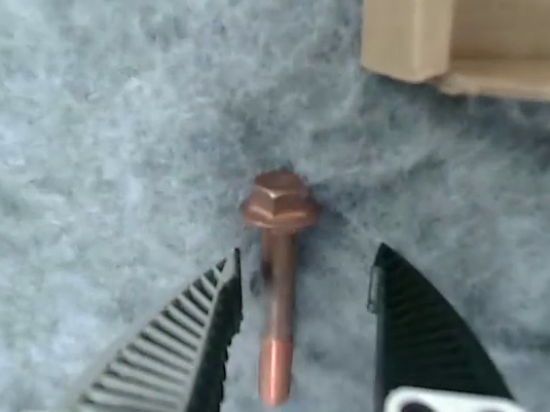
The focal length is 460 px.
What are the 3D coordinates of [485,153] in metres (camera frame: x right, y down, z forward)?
(0.056, -0.014, 0.121)

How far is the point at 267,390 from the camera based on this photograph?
14.1 centimetres

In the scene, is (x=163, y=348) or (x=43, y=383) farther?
(x=43, y=383)

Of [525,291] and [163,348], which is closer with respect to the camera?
[163,348]

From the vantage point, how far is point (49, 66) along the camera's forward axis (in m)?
0.11

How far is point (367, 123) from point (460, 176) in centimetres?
3.0

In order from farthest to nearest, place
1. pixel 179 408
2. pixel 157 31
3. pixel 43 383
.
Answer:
pixel 43 383, pixel 157 31, pixel 179 408

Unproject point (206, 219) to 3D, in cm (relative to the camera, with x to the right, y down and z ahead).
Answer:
(-1.9, 0.4, 12.5)

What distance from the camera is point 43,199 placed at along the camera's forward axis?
0.401 feet

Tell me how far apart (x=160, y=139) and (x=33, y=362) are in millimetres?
79

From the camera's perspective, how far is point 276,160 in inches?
4.76

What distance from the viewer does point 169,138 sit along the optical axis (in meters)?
0.12

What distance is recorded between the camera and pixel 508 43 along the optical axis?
113 millimetres

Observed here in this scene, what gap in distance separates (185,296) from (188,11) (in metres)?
0.07

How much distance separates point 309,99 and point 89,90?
2.09 inches

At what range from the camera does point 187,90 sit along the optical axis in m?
0.12

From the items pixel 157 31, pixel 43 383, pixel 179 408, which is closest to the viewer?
pixel 179 408

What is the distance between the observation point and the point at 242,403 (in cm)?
14.9

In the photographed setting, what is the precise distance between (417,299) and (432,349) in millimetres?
15

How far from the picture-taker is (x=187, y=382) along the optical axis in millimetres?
84

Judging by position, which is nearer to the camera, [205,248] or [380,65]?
[380,65]

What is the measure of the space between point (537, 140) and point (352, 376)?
87mm

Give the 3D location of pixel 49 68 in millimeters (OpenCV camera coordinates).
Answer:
(-53, -32, 112)
